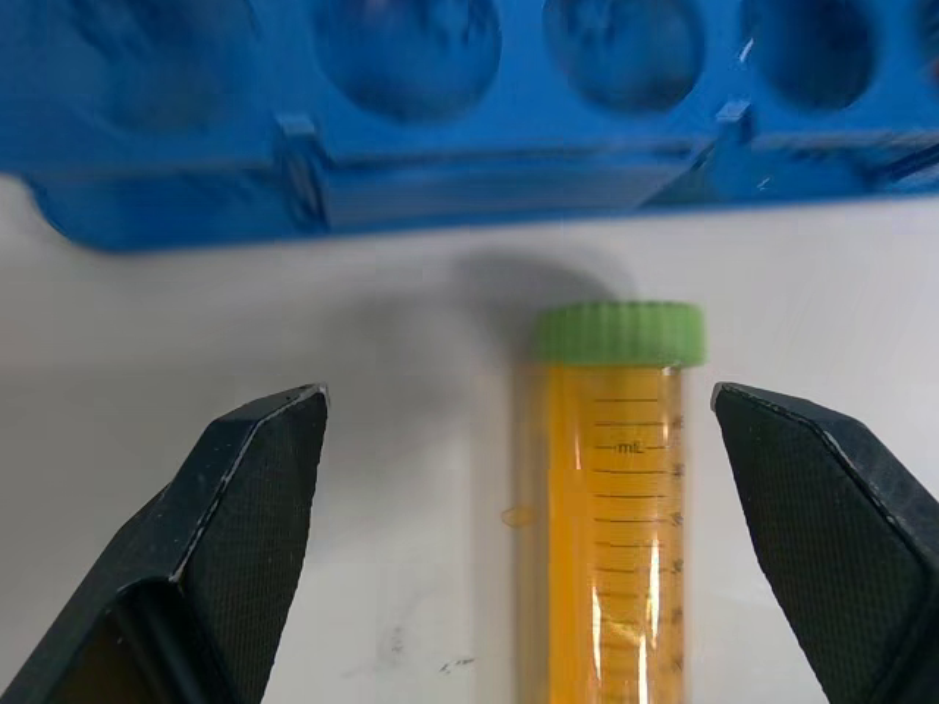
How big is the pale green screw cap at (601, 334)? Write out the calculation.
True size ≈ 3.5 cm
Opposite edges: (536, 334), (704, 334)
Apparent size = 704 - 536 = 168 px
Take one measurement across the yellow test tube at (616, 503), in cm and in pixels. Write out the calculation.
True size ≈ 3.5 cm
Opposite edges: (522, 498), (683, 508)
Apparent size = sqrt((683 - 522)^2 + (508 - 498)^2) = 161 px
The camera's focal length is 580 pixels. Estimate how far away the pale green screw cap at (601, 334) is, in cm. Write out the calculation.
Distance from the camera = focal length * true size / apparent size = 580 * 3.5 / 168 = 12.1 cm
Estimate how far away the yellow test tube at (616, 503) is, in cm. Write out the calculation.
Distance from the camera = focal length * true size / apparent size = 580 * 3.5 / 161 = 12.6 cm
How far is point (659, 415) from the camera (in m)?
0.116
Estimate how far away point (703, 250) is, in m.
0.146
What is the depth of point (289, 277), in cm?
12.5
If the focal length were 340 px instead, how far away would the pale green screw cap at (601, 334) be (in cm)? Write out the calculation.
Distance from the camera = focal length * true size / apparent size = 340 * 3.5 / 168 = 7.1 cm
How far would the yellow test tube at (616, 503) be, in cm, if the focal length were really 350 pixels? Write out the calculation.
Distance from the camera = focal length * true size / apparent size = 350 * 3.5 / 161 = 7.6 cm
